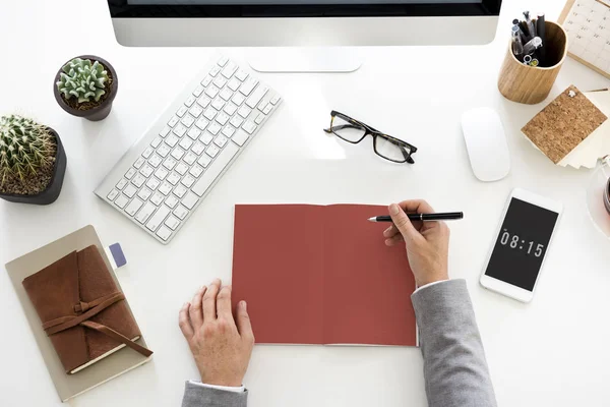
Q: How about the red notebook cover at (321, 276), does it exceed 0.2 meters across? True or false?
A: true
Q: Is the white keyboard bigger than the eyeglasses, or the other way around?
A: the white keyboard
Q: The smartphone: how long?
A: 0.15 meters
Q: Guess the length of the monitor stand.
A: 0.18 meters
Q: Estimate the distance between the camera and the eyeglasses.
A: 1.30 meters
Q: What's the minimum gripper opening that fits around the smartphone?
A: 0.08 meters
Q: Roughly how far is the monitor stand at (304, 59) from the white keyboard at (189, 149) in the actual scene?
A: 0.23 meters
